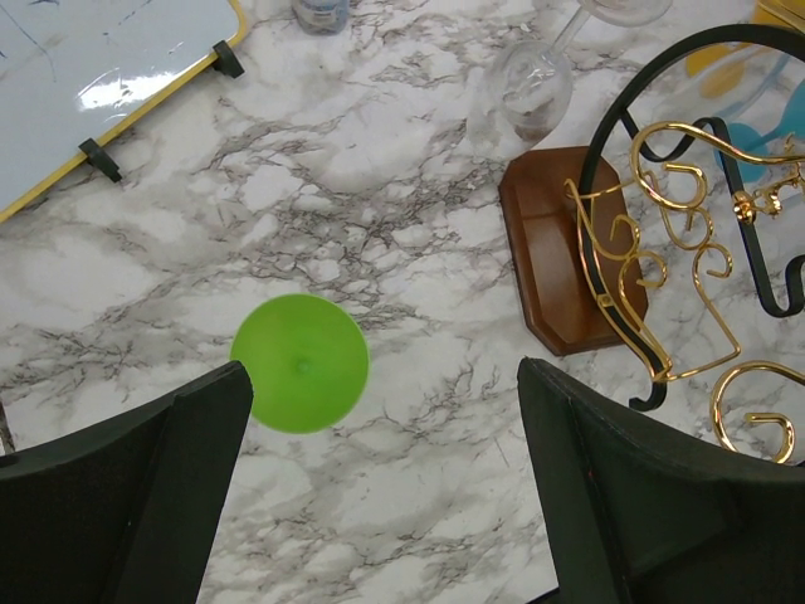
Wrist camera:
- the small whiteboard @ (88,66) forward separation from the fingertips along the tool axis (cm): 33.4
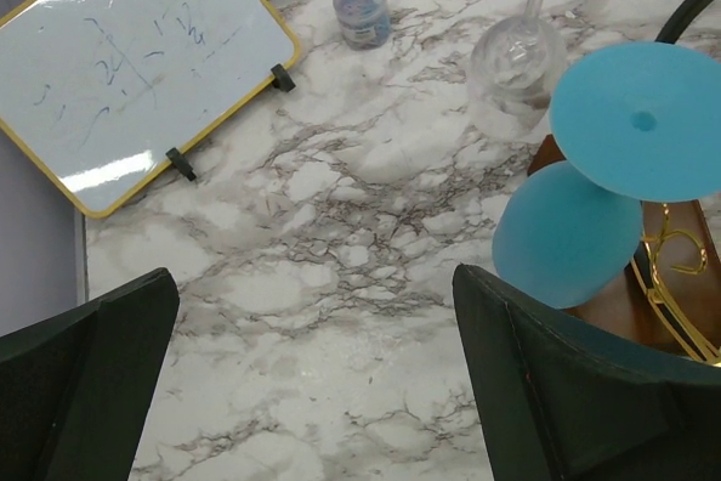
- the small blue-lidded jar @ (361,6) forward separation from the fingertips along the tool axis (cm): 42.4
